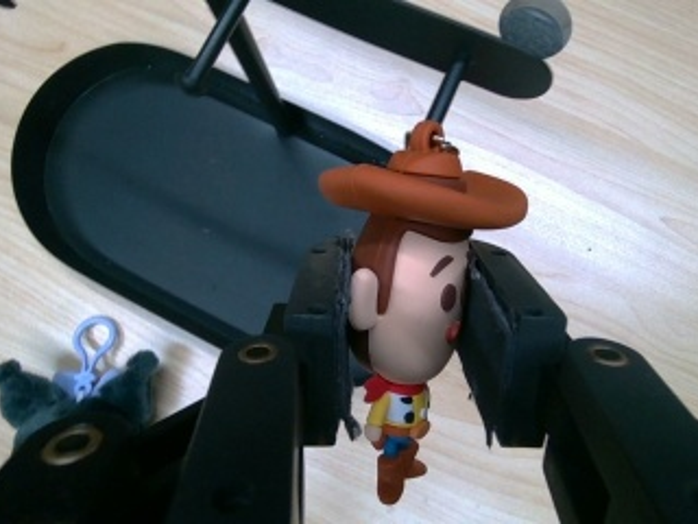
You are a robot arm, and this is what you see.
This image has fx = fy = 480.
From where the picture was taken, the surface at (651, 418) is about 2.2 in away.
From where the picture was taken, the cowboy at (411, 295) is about 3.5 in away.
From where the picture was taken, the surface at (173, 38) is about 13.4 in away.
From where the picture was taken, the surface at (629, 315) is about 11.8 in away.
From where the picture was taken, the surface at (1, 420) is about 12.8 in away.
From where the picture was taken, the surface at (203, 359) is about 12.5 in away.
